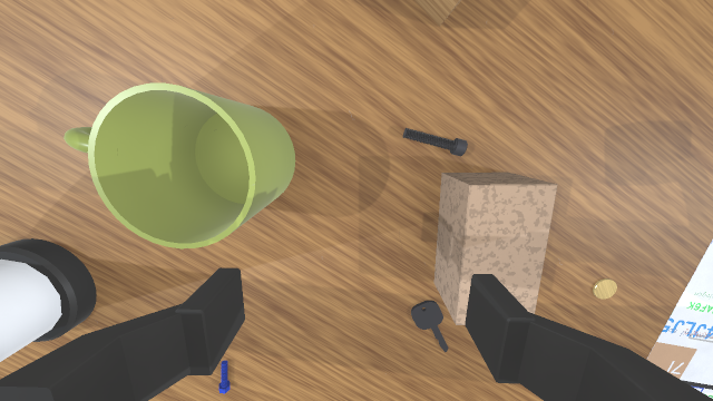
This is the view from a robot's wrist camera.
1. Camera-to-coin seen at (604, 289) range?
Around 23.4 cm
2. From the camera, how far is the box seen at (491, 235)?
Around 16.6 cm
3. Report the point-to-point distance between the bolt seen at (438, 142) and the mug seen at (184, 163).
Around 18.7 cm
